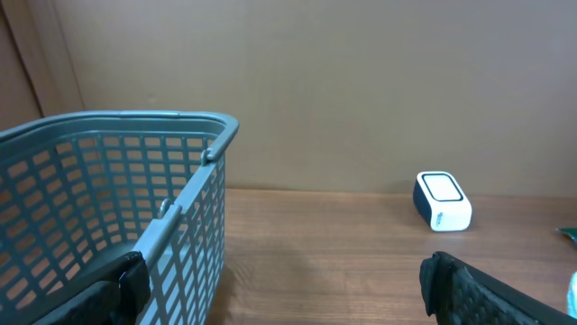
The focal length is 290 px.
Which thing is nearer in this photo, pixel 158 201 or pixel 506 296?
pixel 506 296

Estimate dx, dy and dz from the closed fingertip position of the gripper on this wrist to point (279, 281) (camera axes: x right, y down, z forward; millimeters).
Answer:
(-16, 173, 417)

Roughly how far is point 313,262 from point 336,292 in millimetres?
77

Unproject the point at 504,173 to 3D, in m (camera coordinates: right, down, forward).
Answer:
(0.541, 0.026, 0.730)

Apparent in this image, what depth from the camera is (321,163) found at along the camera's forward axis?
75.3cm

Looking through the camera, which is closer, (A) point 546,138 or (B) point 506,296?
(B) point 506,296

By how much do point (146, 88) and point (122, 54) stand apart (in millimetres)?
89

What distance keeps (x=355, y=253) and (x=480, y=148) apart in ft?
1.373

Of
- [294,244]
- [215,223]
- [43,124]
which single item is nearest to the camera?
[215,223]

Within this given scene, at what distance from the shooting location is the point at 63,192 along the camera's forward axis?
47.0cm

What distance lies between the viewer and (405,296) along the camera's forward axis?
0.480m

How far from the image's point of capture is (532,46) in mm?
601

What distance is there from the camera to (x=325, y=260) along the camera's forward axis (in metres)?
0.557

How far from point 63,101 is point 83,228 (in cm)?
41.5

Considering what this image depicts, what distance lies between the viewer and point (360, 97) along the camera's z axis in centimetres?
67.3

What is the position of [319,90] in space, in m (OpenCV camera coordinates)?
(0.069, -0.167, 0.674)

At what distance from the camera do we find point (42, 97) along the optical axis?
2.220ft

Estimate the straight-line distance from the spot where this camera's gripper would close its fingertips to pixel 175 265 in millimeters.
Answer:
195

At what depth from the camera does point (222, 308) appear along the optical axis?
46.2 cm

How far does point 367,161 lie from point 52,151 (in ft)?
2.071

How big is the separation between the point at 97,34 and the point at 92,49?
0.124ft

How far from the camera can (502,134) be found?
0.686 meters

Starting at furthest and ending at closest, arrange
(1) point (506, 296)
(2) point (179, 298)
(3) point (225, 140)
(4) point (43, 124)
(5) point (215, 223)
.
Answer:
1. (4) point (43, 124)
2. (5) point (215, 223)
3. (3) point (225, 140)
4. (2) point (179, 298)
5. (1) point (506, 296)

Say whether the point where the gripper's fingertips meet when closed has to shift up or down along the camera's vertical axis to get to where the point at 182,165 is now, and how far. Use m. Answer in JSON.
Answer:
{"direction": "up", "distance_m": 0.030}

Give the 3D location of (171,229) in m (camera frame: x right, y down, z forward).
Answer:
(-0.083, 0.047, 0.206)

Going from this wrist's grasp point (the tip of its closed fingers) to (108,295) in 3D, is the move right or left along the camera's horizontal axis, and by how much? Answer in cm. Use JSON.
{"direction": "left", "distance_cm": 4.6}
